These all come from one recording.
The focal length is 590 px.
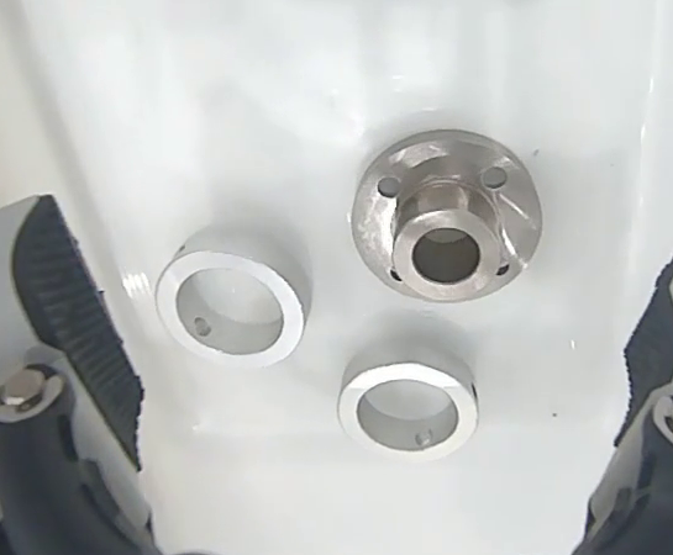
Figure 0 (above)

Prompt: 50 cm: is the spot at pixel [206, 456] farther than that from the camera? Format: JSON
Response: {"value": false}

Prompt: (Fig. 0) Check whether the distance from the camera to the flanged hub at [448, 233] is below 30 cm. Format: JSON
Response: {"value": true}

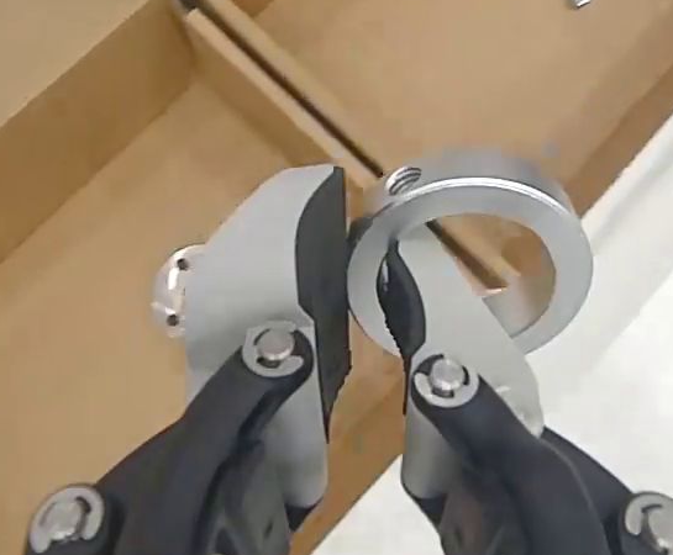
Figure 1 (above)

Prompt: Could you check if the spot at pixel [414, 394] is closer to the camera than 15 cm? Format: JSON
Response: {"value": true}

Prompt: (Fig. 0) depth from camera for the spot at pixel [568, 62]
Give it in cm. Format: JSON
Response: {"value_cm": 15.2}

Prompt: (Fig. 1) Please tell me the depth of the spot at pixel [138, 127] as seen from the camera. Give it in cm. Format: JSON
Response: {"value_cm": 32.6}

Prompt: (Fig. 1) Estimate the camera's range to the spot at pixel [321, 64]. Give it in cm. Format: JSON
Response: {"value_cm": 33.7}

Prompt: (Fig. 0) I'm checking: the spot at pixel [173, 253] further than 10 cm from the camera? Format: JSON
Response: {"value": true}

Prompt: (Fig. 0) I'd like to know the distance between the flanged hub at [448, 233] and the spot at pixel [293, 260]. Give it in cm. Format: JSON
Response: {"value_cm": 5.7}

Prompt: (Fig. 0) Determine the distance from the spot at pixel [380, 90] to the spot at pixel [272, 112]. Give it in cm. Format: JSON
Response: {"value_cm": 3.3}

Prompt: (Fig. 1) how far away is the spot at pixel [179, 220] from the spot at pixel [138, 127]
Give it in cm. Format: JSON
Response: {"value_cm": 5.7}

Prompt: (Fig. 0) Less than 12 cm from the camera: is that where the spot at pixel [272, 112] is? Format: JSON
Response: {"value": false}

